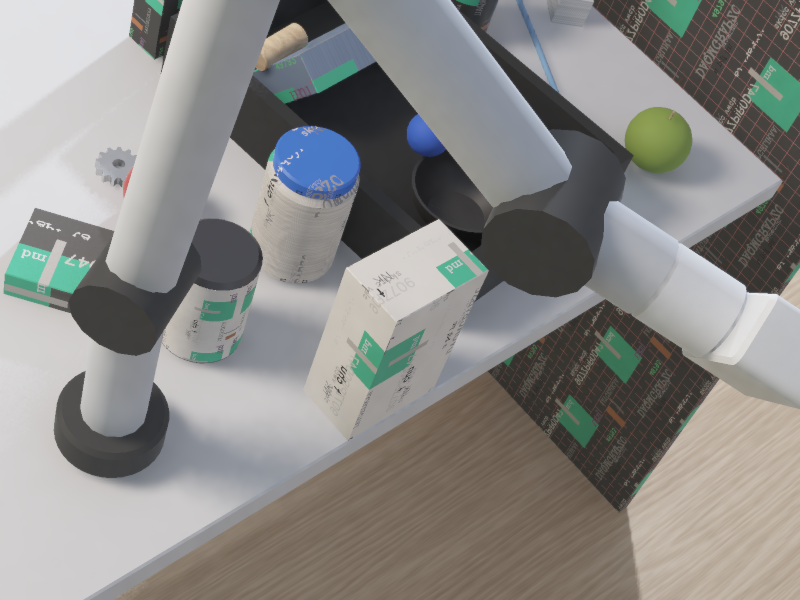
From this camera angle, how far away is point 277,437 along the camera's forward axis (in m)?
1.25

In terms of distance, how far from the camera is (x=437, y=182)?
1453 mm

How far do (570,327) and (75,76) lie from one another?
3.536ft

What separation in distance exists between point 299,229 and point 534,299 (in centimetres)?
25.3

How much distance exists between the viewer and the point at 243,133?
142.2cm

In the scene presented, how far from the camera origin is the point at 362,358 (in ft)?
3.91

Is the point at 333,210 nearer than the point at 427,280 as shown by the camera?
No

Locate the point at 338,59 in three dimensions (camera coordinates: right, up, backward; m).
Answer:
(-0.058, 0.227, -1.424)

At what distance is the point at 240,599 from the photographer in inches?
85.03

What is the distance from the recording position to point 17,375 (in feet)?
4.01

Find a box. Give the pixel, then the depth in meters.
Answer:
[53,258], 1.267 meters

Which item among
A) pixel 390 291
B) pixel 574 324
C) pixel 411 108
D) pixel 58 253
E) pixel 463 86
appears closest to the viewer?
pixel 463 86

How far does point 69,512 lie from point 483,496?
1.28m

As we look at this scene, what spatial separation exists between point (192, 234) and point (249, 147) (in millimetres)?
440

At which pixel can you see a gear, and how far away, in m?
(114, 160), 1.377 m

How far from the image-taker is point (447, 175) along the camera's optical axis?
1.46m

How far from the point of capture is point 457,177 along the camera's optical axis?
146.0cm

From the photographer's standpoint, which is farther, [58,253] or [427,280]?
[58,253]

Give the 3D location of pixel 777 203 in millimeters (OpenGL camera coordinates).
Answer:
(478, 122, -1910)
